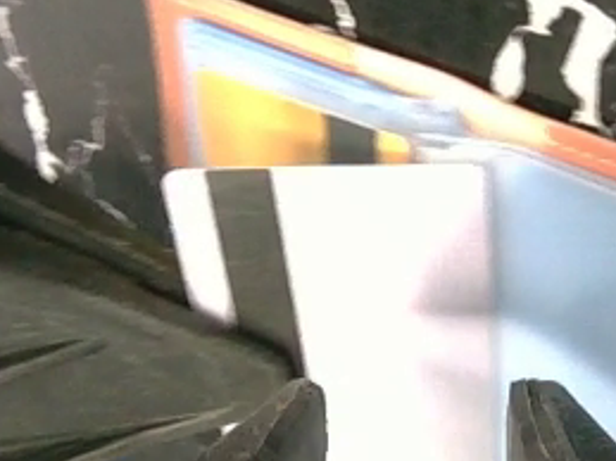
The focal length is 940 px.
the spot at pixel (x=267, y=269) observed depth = 6.6 in
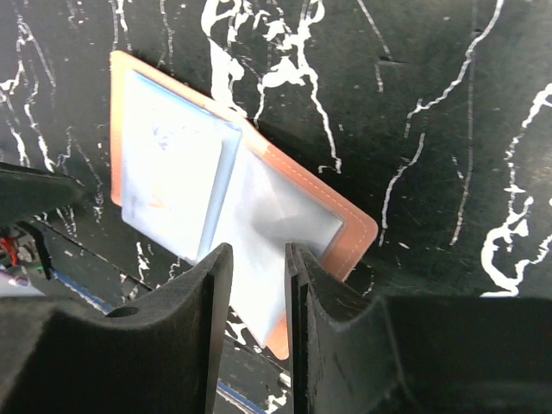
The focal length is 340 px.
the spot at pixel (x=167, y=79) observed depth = 6.5 in
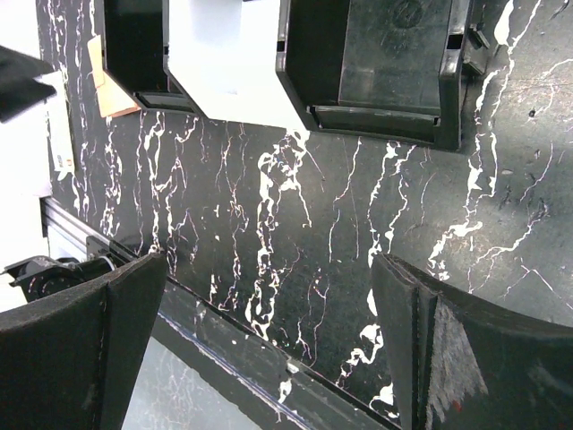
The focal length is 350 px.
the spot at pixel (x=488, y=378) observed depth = 2.6 in
